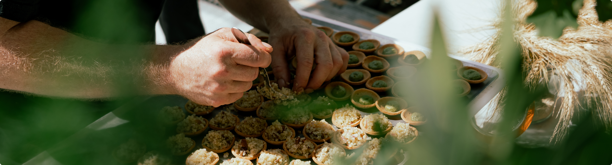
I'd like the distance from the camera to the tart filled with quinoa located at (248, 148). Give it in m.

Maybe 0.468 meters.

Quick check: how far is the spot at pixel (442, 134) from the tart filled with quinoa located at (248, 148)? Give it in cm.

Approximately 34.0 centimeters.

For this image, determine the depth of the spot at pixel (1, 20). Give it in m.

Estimated at 0.379 meters.

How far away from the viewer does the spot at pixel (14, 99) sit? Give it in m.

Roughly 0.480 meters.

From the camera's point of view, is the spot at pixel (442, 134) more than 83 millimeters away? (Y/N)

Y

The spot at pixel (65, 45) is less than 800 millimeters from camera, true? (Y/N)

Y

